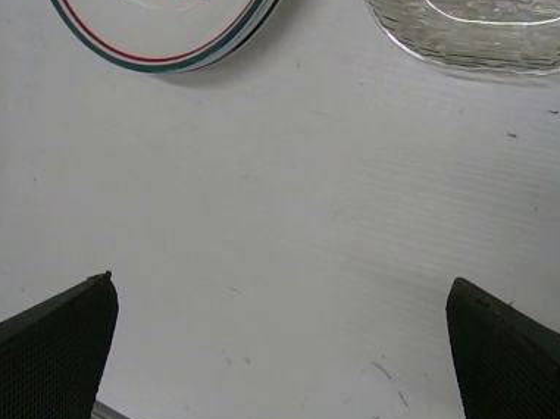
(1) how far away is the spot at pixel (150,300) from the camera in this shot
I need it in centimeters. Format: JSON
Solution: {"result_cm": 44.4}
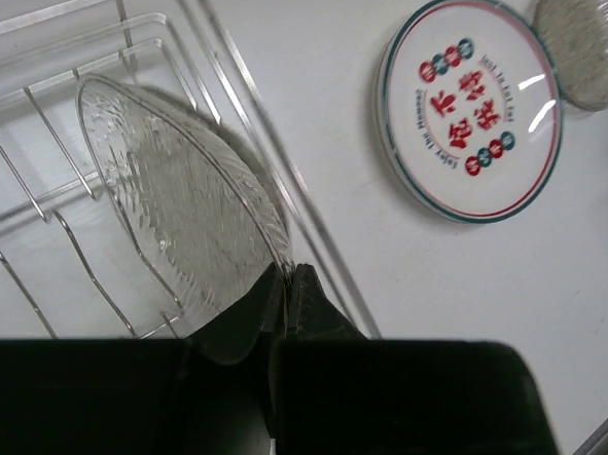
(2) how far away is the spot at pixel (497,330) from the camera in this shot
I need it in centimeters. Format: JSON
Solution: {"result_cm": 40.6}
